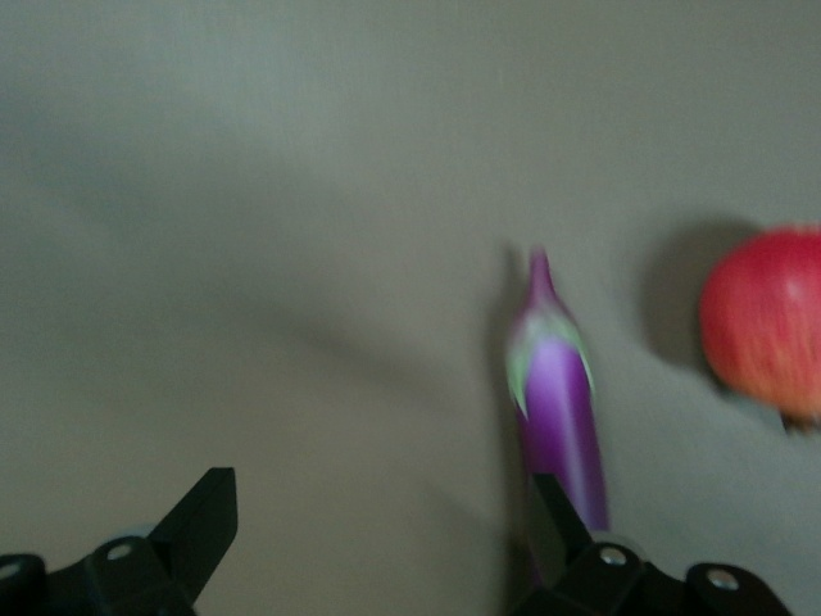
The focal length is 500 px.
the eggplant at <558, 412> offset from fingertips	74 mm right / 14 mm up / 57 mm forward
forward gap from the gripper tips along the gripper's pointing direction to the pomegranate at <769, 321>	29 mm
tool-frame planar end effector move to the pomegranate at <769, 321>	146 mm right / 57 mm up
